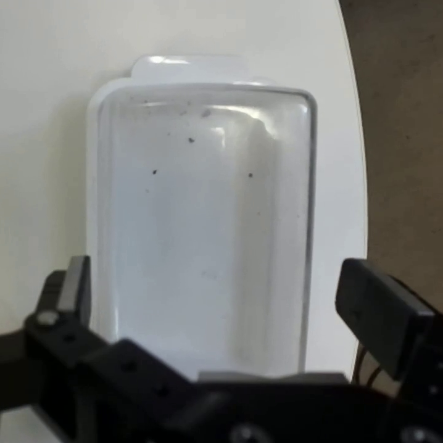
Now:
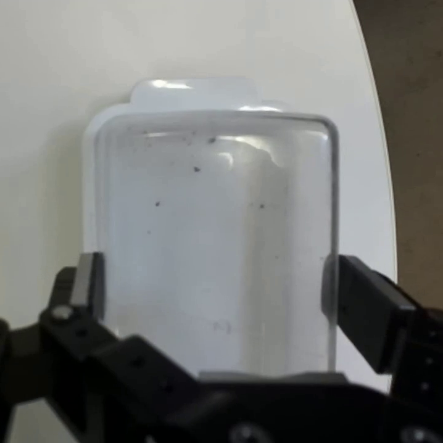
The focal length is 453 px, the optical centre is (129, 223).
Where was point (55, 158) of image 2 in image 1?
[59, 129]
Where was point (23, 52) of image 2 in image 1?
[30, 27]
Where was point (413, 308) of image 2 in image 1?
on the gripper
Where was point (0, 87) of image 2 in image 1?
[7, 60]
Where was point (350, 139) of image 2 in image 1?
[329, 114]
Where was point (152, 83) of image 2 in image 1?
[150, 59]
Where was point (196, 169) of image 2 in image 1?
[190, 140]
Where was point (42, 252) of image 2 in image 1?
[46, 217]
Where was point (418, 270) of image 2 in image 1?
[401, 250]
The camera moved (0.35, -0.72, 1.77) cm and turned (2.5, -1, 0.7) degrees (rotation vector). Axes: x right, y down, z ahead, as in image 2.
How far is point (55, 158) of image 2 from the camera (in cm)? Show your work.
Match in image 1: (59, 129)
Lens distortion: small
With the camera's turn undone = (59, 129) rotated by (-2.5, 1, -0.7) degrees = (67, 150)
Shift in x = 67 - 55 = 12 px
Pixels from centre = 67 - 129 = -62 px
Depth = (focal length * move right - pixels from centre * move ahead) / shift = (453 * 0.35 - (-62) * 1.77) / 12 = (158.55 - (-109.74)) / 12 = 268.29 / 12 = 22.4 cm
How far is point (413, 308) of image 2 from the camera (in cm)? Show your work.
Match in image 1: it moves with the camera, so can't triangulate
Depth ~ 12.4 cm
